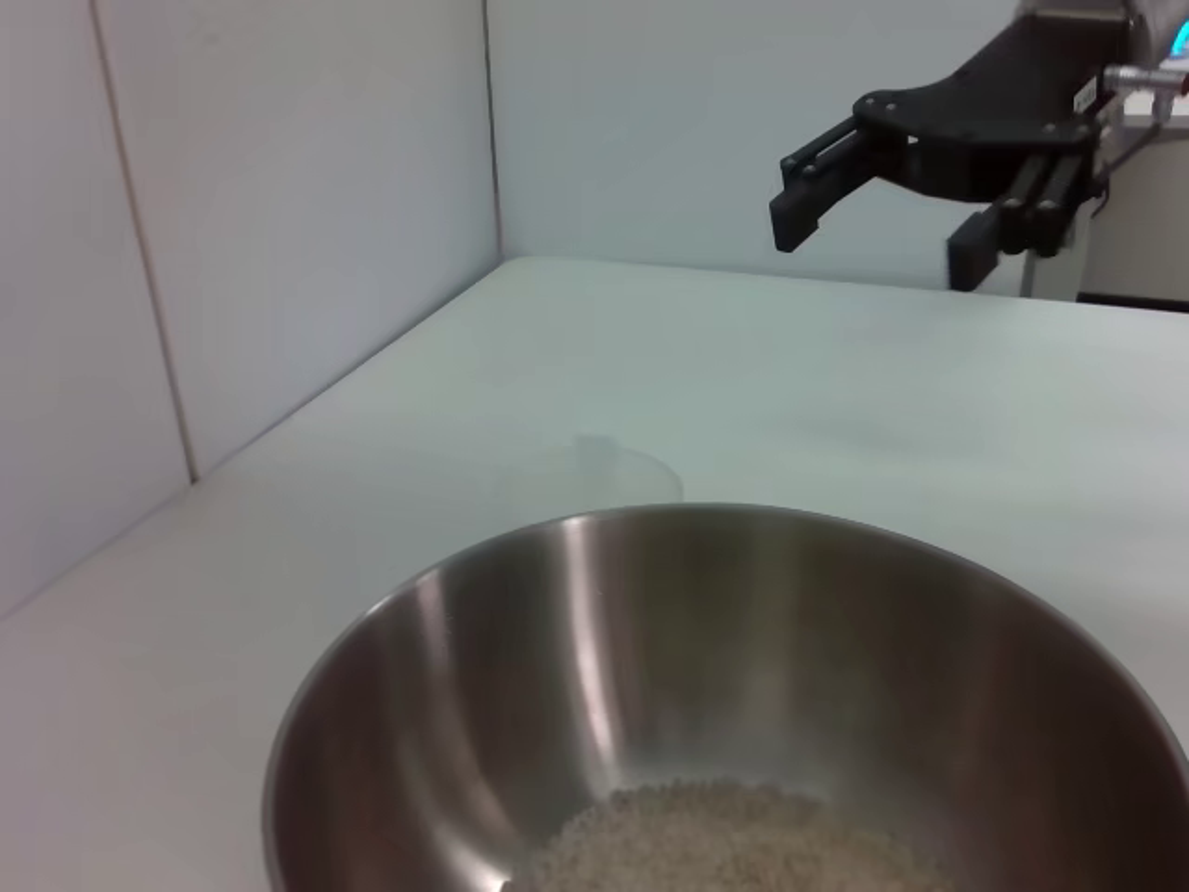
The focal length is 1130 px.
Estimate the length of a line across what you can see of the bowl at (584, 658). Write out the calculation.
Real span ≈ 22.1 cm
Edges: (296, 698), (1145, 698)
Apparent span = 1145 - 296 = 849 px
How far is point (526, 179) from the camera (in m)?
0.855
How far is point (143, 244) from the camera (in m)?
0.525
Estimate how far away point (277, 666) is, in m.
0.450
